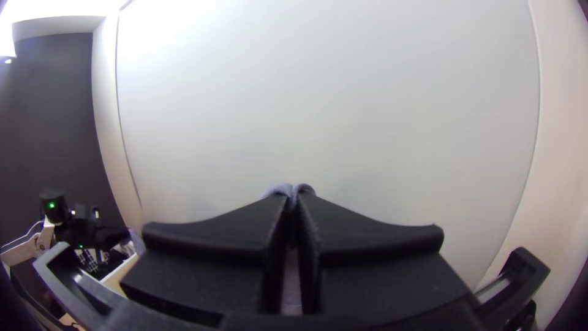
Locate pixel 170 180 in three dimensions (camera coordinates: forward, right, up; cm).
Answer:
(81.2, -55.4, -17.9)

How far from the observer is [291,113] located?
22.68 inches

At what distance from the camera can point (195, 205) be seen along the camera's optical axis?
795 millimetres

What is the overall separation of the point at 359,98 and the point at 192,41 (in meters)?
0.581

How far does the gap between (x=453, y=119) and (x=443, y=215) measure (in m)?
0.302

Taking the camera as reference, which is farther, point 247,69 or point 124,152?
point 124,152

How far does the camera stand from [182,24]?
61.3 cm

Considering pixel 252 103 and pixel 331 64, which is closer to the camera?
pixel 331 64

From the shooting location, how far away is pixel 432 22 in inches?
15.64

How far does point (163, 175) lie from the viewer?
825 mm

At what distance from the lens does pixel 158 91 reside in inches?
28.23

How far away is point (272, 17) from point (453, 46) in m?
0.506

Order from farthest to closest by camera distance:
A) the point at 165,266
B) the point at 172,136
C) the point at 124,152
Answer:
the point at 124,152 → the point at 172,136 → the point at 165,266

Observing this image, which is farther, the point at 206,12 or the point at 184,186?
the point at 184,186

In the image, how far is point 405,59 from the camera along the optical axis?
1.477 feet

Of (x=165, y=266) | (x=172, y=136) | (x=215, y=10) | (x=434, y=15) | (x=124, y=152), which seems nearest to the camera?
(x=165, y=266)

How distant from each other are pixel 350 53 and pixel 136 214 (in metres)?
1.523

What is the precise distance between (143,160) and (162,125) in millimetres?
290

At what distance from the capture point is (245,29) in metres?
0.552

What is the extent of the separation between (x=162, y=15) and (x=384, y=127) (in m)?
0.931

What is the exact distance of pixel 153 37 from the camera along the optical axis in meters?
0.669

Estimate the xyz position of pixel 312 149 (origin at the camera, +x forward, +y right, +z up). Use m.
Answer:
(0.583, 0.050, -0.026)

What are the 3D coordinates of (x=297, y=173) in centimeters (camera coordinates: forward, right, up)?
(61.4, 0.8, -9.6)
